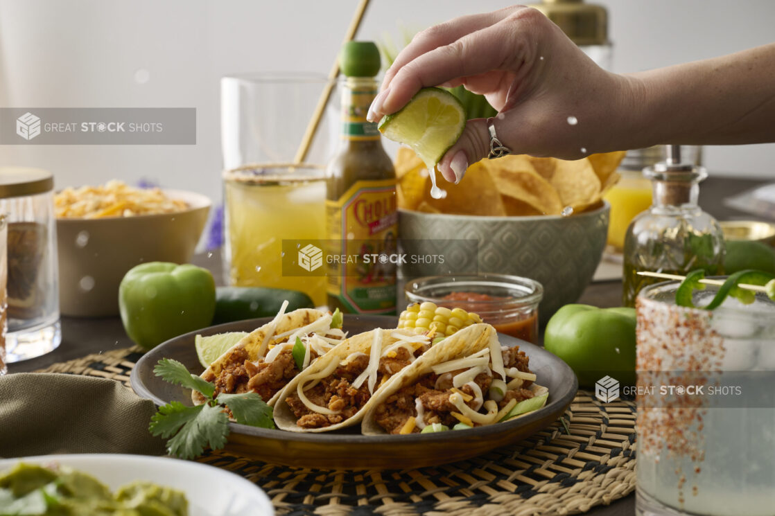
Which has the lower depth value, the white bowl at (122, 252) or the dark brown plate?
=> dark brown plate
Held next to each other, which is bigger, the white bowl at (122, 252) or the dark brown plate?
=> dark brown plate
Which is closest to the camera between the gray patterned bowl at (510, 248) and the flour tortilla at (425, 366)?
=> flour tortilla
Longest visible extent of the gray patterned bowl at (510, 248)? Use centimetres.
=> 16.1
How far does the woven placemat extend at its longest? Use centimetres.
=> 32.9
